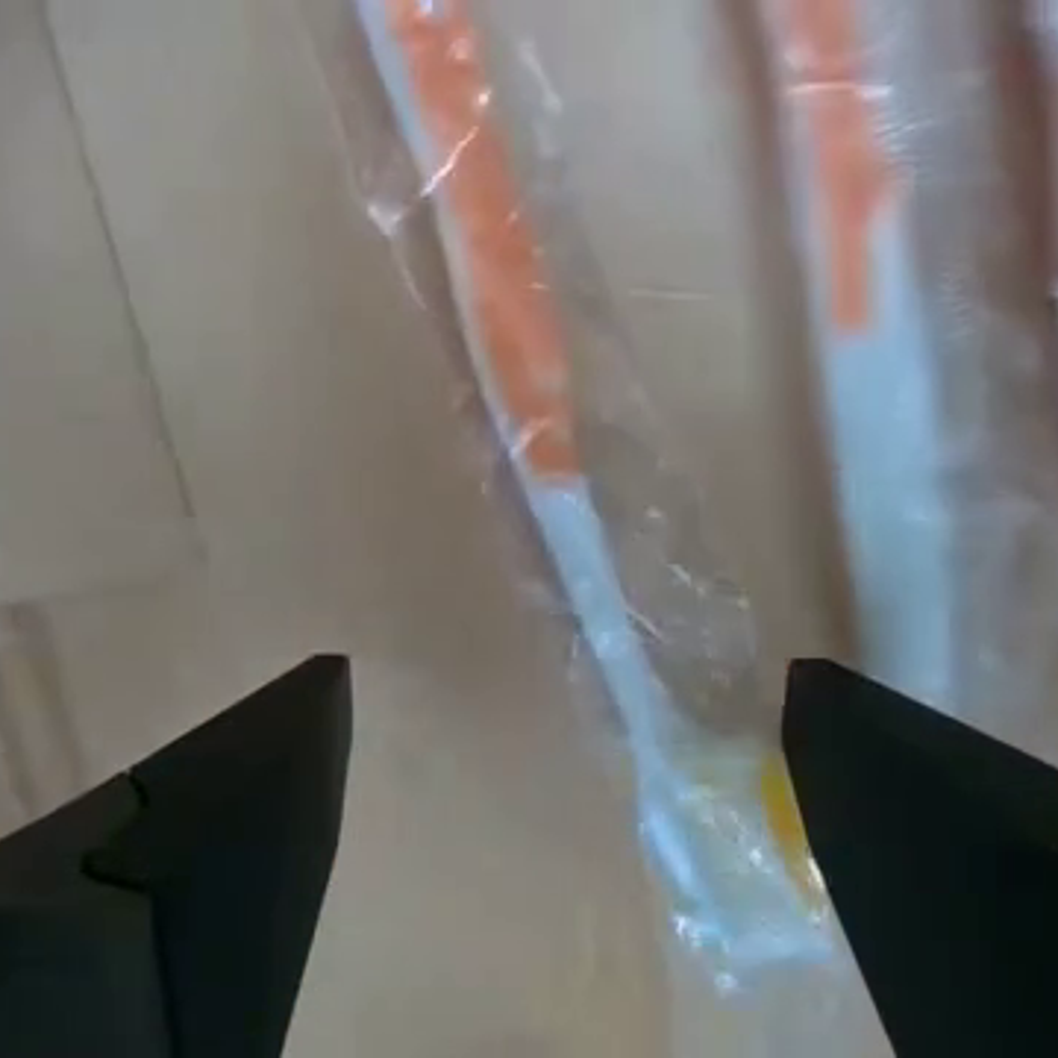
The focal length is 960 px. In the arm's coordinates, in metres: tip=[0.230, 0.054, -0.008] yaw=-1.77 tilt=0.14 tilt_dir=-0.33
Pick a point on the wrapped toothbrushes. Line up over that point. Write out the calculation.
Wrapped toothbrushes: pixel (553, 442)
Where the gripper would land: (565, 671)
Gap right in the picture ~ -0.002 m
Gap up in the picture ~ 0.028 m
Picture right, in the arm's axes = (cos(yaw), sin(yaw)) = (cos(-1.77), sin(-1.77)) = (-0.198, -0.980)
Picture up, in the arm's axes = (-sin(yaw), cos(yaw)) = (0.980, -0.198)
Move = gap right * picture right + gap up * picture up = -0.002 * (-0.198, -0.980) + 0.028 * (0.980, -0.198) = (0.028, -0.004) m
Goal = tip + move = (0.230, 0.054) + (0.028, -0.004) = (0.258, 0.050) m
Distance to move = sqrt(0.028**2 + (-0.004)**2) = 0.028 m
Already lined up (within 0.02 m)? 0.028 >= 0.02, so no
